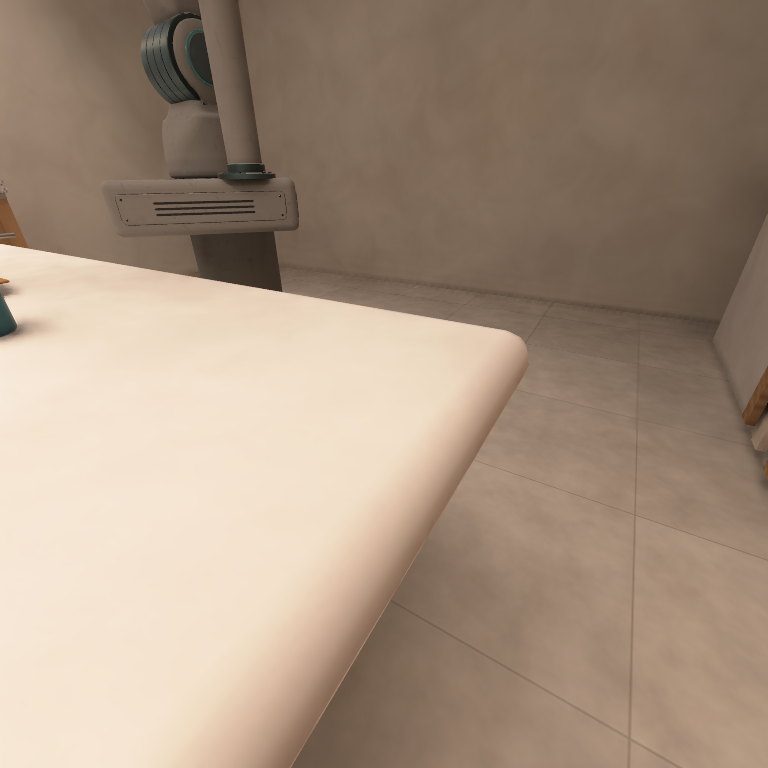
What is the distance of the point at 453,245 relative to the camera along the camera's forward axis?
10.748 feet

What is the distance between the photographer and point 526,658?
0.80 meters

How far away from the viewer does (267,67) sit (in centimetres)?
347.6

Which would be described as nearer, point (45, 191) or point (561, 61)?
point (561, 61)

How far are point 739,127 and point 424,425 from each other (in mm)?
3149

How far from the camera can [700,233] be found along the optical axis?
2.42 m

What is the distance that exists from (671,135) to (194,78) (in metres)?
2.85

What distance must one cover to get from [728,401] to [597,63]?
217.9cm

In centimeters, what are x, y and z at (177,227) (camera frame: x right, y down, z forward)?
(-32.7, -24.8, 59.7)

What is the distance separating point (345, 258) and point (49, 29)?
257.8cm

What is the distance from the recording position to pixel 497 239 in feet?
10.07

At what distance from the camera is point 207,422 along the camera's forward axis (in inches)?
9.29

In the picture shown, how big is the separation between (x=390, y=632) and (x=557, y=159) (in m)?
3.04

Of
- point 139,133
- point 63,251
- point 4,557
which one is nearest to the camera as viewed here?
point 4,557

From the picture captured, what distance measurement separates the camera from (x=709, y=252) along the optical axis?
243.9 cm

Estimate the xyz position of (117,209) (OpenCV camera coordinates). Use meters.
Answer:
(-0.402, -0.263, 0.568)

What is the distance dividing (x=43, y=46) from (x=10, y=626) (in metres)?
4.08

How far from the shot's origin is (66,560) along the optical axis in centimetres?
15.1

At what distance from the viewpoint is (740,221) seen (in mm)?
2306

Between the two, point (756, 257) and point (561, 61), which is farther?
point (561, 61)

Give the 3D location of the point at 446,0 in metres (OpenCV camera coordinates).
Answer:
(0.430, -2.640, 2.595)

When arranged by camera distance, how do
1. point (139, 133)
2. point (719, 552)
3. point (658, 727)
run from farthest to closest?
1. point (139, 133)
2. point (719, 552)
3. point (658, 727)

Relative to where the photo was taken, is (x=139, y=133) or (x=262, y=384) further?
(x=139, y=133)
